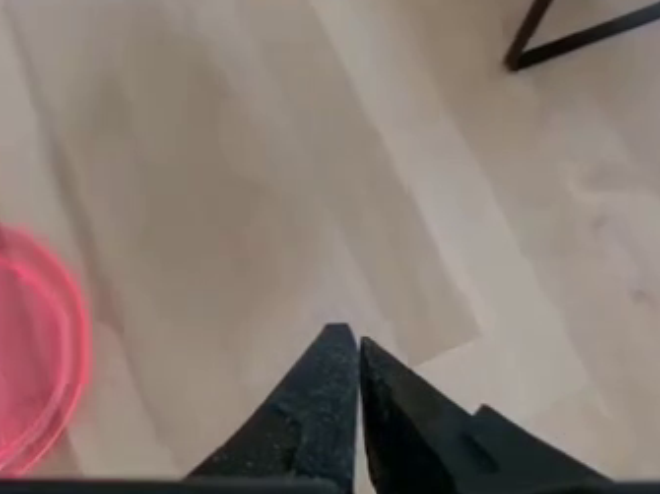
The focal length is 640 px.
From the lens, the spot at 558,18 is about 0.436 m away.
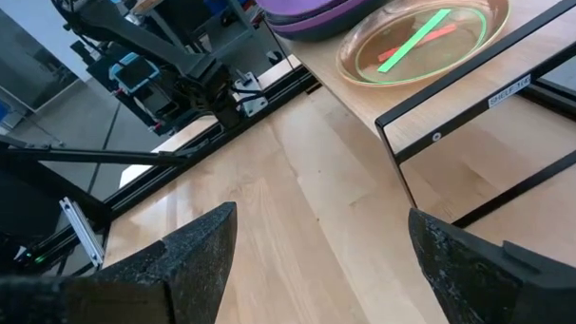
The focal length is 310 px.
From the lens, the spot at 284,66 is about 0.740 m away.
